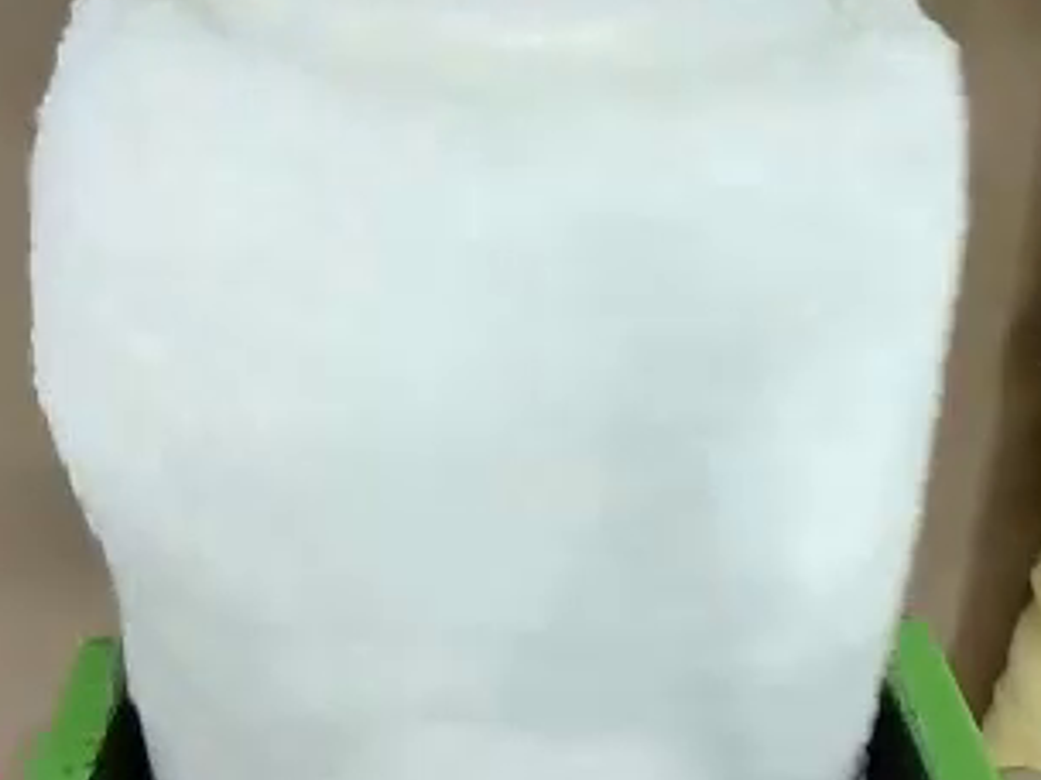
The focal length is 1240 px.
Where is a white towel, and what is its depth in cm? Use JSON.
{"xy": [498, 504], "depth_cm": 8.5}
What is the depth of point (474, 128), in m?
0.08
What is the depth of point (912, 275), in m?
0.09
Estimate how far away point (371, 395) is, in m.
0.08
